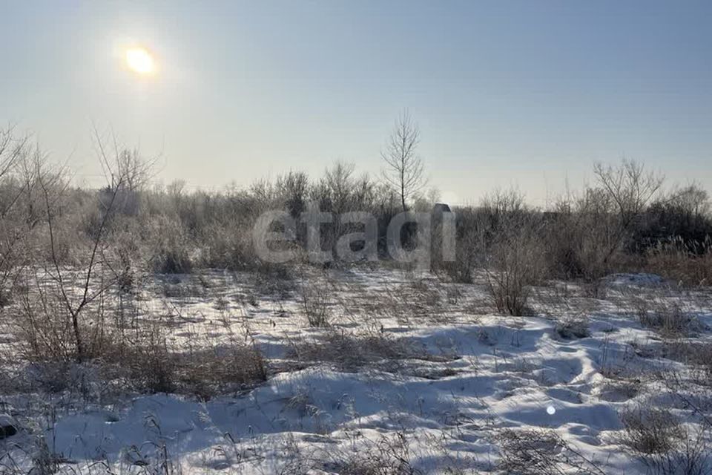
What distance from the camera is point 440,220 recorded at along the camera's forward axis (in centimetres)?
1744

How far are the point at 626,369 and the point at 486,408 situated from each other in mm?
1739

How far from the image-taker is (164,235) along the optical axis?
489 inches

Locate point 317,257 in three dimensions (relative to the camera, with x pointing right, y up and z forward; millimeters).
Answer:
(-986, -526, 13359)

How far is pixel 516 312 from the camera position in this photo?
719cm

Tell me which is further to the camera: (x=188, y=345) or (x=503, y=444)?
(x=188, y=345)

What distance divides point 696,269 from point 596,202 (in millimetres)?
3108

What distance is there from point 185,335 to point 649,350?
495cm

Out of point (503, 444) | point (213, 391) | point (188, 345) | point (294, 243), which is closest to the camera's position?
point (503, 444)

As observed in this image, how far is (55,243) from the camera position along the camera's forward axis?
7.57 m

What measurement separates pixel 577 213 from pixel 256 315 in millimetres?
9577

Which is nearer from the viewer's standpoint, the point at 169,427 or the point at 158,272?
the point at 169,427

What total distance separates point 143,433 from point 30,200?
3273 mm

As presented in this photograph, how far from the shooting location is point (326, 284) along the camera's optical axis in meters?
9.76

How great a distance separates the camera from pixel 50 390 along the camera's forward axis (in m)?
4.04

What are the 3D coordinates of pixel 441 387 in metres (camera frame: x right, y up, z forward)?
(0.73, -1.28, 4.41)

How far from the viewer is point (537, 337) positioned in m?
6.01

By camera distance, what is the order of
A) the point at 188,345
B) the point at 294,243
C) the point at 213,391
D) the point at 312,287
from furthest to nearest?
1. the point at 294,243
2. the point at 312,287
3. the point at 188,345
4. the point at 213,391

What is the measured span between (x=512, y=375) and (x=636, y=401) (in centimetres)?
101

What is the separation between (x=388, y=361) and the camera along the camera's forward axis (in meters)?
5.02

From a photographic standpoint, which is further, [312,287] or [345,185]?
[345,185]

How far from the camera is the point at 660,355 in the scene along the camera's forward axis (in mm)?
5336

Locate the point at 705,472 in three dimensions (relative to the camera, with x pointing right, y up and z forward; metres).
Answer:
(1.94, -1.30, 2.87)
